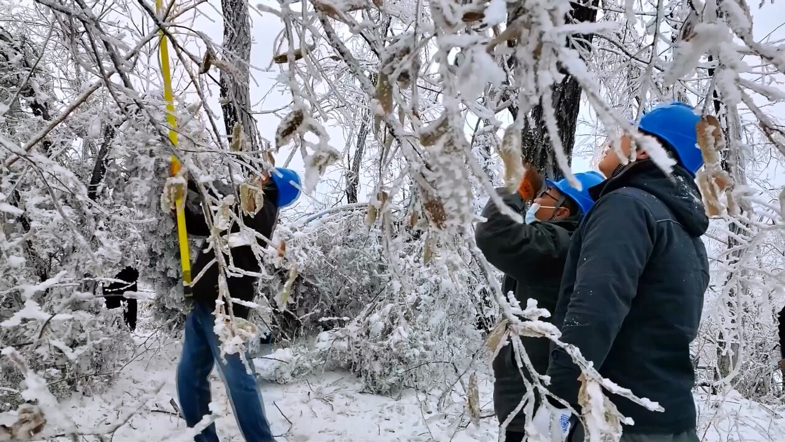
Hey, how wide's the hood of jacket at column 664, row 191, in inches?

Probably around 10.4 inches.

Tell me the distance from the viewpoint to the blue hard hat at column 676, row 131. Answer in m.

Roughly 1.630 metres.

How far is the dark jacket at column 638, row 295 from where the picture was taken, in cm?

It's roughly 156.5 centimetres from the lens.

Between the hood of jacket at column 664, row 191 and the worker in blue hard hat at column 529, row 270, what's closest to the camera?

Going with the hood of jacket.

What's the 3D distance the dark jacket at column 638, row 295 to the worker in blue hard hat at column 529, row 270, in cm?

It's about 40.8 centimetres.

